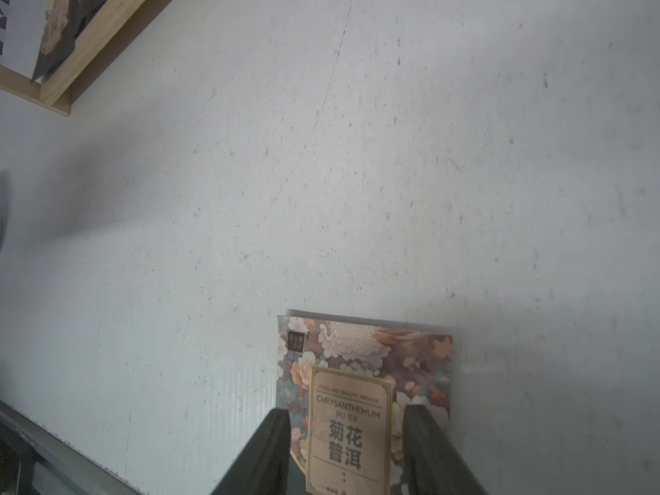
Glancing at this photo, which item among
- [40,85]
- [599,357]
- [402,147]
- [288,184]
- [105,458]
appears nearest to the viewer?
[599,357]

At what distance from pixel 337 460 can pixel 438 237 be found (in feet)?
0.302

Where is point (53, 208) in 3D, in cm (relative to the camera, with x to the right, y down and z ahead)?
(-27.3, -3.6, 26.6)

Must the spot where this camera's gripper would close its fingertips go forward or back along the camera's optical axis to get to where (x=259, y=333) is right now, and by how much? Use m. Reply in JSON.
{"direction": "forward", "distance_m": 0.045}

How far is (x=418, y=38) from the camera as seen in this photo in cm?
11.8

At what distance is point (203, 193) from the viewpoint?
0.169 meters

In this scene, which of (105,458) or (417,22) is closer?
(417,22)

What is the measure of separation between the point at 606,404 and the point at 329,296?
3.67 inches

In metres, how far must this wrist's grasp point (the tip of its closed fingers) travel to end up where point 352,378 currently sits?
0.020

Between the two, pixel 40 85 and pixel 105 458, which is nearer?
pixel 105 458

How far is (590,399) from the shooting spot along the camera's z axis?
0.082 m

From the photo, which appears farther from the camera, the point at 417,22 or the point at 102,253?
the point at 102,253

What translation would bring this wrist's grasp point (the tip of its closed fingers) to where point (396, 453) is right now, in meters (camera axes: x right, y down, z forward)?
(0.025, 0.016, 0.005)

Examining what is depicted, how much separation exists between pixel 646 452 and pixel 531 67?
114 mm

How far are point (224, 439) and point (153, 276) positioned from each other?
10.8 cm

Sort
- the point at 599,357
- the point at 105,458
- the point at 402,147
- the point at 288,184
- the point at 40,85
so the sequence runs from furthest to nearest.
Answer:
the point at 40,85 > the point at 105,458 > the point at 288,184 > the point at 402,147 > the point at 599,357

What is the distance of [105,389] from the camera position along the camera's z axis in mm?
196

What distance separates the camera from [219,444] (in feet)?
0.466

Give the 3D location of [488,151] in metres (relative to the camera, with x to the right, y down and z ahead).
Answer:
(0.057, -0.032, 0.102)

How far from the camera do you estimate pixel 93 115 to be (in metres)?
0.246

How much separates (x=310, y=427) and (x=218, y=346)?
0.218ft

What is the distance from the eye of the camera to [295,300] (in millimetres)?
130

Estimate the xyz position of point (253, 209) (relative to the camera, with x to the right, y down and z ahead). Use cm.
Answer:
(-4.1, -1.9, 14.9)

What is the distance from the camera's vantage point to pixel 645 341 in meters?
0.078

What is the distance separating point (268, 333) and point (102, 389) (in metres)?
0.164

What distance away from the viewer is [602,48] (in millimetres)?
91

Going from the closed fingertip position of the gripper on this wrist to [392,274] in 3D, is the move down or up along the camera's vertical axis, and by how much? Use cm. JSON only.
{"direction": "up", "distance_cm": 4.4}
